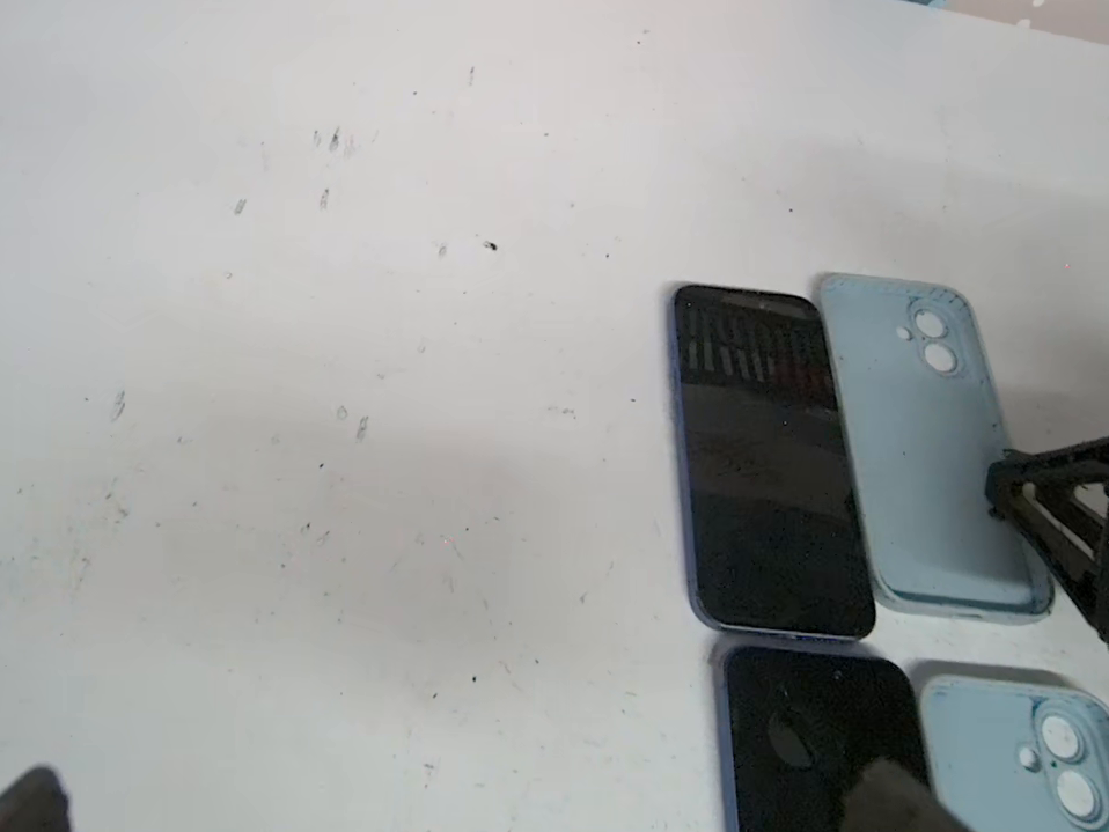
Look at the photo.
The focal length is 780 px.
Q: The length of the case at (923, 451) is what? Reply in plain English.
A: The object referred to as the case at (923, 451) is roughly 0.153 m long.
Q: Whats the length of the phone at (766, 463)
Reply in plain English.
A: Measured end to end, the phone at (766, 463) is approximately 0.145 m.
